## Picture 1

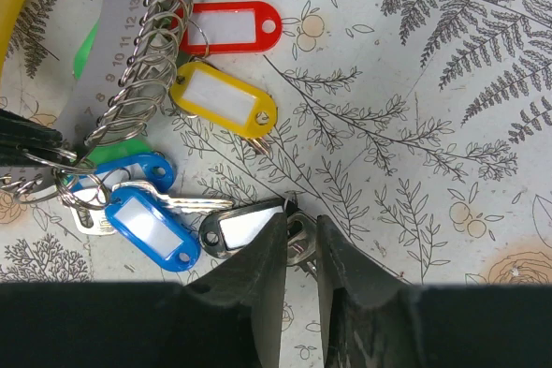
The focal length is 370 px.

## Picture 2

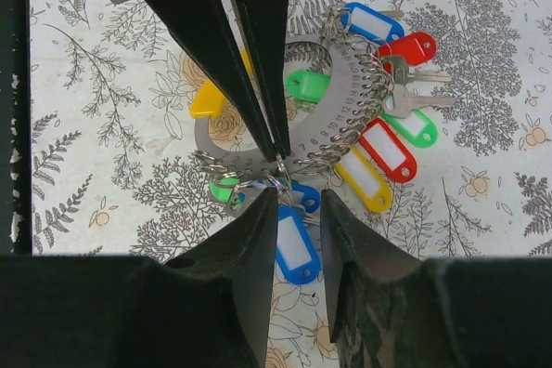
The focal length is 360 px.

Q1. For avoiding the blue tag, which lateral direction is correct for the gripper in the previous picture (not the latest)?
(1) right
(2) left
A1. (1) right

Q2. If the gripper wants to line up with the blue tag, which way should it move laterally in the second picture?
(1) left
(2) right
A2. (2) right

